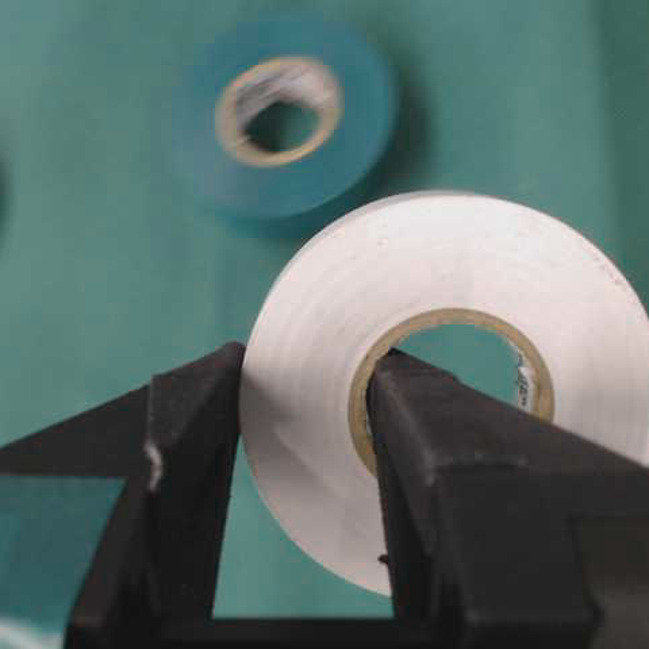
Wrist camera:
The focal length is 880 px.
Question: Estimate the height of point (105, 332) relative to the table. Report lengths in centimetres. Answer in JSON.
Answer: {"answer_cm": 0.0}

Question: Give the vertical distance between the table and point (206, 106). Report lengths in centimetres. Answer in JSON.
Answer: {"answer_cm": 1.8}

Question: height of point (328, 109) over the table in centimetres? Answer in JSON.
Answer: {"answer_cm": 1.7}

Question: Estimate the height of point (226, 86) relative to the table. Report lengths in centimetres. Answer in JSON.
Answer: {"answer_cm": 1.8}

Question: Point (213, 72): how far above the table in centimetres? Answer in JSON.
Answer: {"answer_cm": 1.8}

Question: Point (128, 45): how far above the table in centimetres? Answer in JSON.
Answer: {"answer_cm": 0.0}

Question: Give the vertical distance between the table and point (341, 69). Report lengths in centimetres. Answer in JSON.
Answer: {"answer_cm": 1.8}

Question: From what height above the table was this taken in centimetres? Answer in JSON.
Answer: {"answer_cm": 25.7}

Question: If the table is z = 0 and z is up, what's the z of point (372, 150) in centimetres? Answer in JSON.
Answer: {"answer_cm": 1.8}

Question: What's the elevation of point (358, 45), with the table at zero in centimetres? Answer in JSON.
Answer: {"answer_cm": 1.8}

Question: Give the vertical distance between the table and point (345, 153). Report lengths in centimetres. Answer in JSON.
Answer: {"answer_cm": 1.8}

